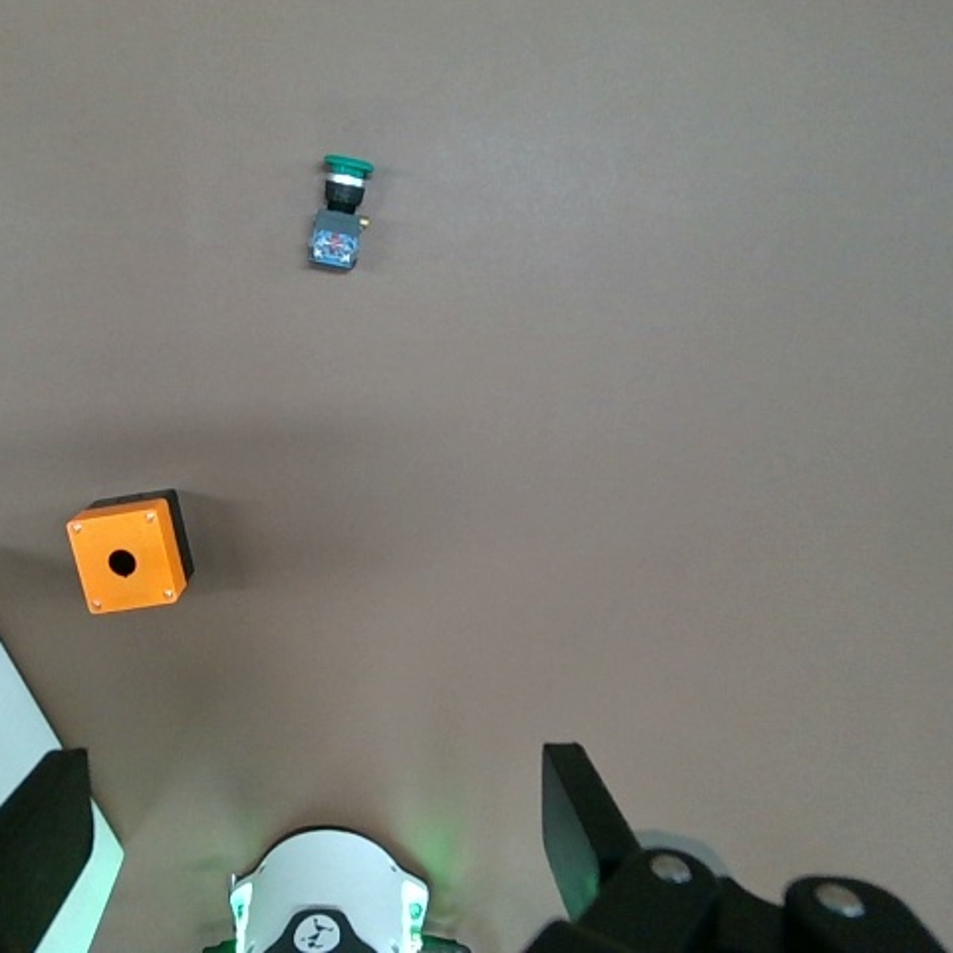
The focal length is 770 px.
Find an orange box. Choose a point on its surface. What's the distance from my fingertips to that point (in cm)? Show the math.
Where the fingertips would meet: pixel (317, 759), depth ≈ 16.4 cm
Orange box: pixel (132, 554), depth ≈ 59.7 cm
Ahead = object depth − fingertip depth = 59.7 − 16.4 = 43.3 cm
Right of the fingertips ≈ -17.2 cm
Down from the fingertips ≈ -0.1 cm
Total distance = √(ahead² + right² + down²) = √(43.3² + (-17.2)² + (-0.1)²) = 46.6 cm
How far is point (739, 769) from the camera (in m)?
0.712
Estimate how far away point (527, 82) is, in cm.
56.4
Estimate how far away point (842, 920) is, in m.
0.091
